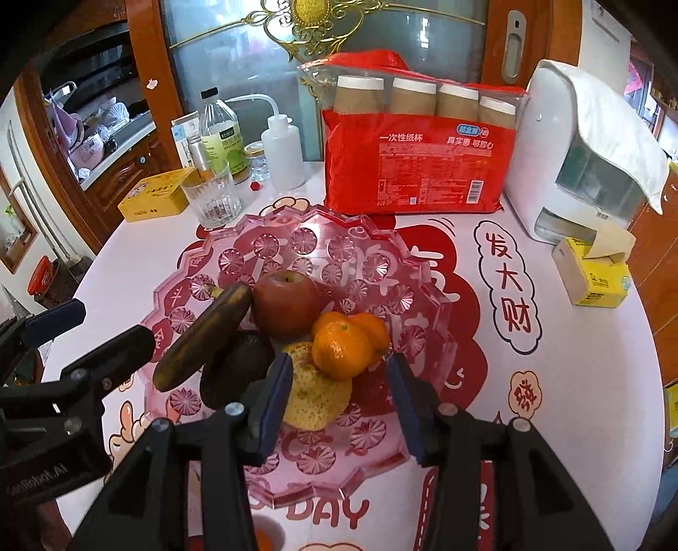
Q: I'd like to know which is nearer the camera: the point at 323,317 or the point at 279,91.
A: point at 323,317
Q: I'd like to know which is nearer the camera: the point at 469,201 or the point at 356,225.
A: point at 356,225
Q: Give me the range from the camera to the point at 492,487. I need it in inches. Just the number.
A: 6.4
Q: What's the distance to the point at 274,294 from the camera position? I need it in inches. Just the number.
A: 8.8
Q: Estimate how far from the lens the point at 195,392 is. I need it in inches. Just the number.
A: 7.6
